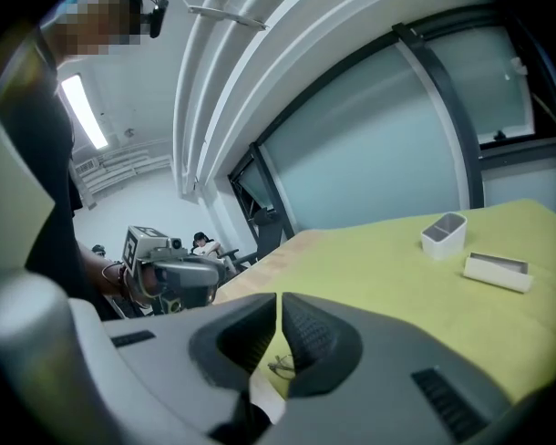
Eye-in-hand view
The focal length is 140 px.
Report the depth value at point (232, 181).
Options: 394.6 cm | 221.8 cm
221.8 cm
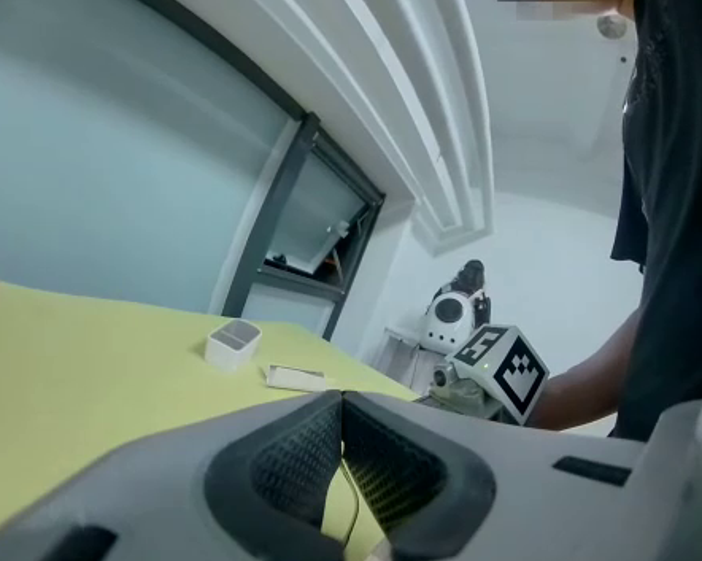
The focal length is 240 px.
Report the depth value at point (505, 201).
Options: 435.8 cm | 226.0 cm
226.0 cm
